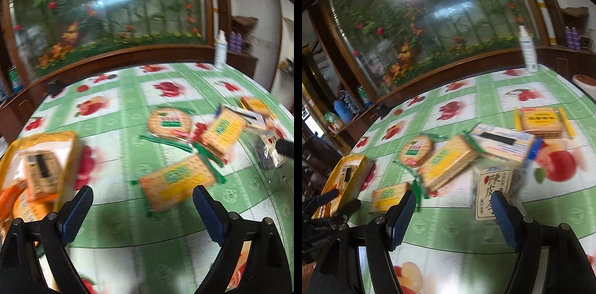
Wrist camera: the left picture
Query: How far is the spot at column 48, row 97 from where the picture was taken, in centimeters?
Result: 43.2 centimeters
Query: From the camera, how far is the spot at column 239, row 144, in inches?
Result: 8.0 inches
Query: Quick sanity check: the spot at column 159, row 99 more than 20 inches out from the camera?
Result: no
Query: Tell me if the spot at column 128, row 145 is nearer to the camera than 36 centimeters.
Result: yes
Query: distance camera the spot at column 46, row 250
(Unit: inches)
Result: 1.5 inches
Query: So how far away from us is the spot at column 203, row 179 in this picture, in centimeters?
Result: 15.4 centimeters
